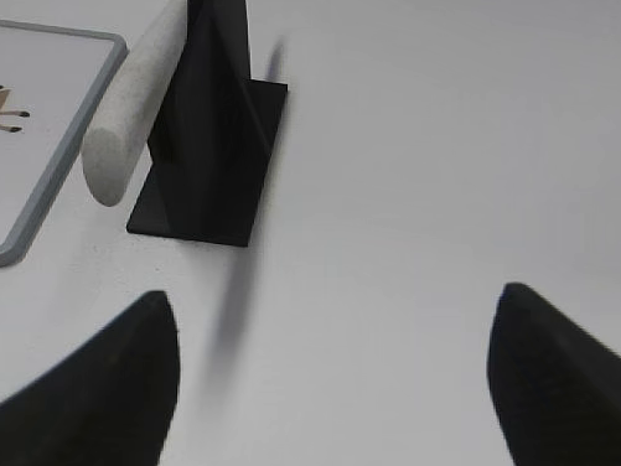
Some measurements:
estimated depth of point (310, 391): 34 centimeters
point (498, 246) distance from viewpoint: 40 centimeters
farther object (point (531, 336) | point (444, 26)): Point (444, 26)
point (327, 112) camera depth: 46 centimeters
